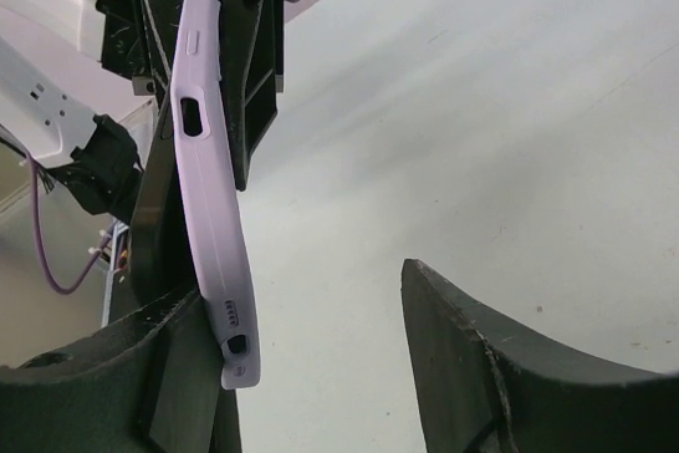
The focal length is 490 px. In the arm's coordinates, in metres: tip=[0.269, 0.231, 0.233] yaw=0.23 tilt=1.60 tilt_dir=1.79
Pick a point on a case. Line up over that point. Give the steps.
Case: at (205, 186)
Where the gripper would land: (484, 445)
Gap right in the picture ≈ -0.006 m
Gap up in the picture ≈ -0.003 m
Picture right, in the arm's axes = (cos(yaw), sin(yaw)) = (cos(0.23), sin(0.23)) = (0.974, 0.228)
Picture up, in the arm's axes = (-sin(yaw), cos(yaw)) = (-0.228, 0.974)
Move = gap right × picture right + gap up × picture up = -0.006 × (0.974, 0.228) + (-0.003) × (-0.228, 0.974) = (-0.005, -0.004) m
New position = tip + move = (0.269, 0.231) + (-0.005, -0.004) = (0.264, 0.227) m
Distance to move = √((-0.005)² + (-0.004)²) = 0.006 m
Lined up before moving (within 0.02 m)? 0.006 < 0.02, so yes
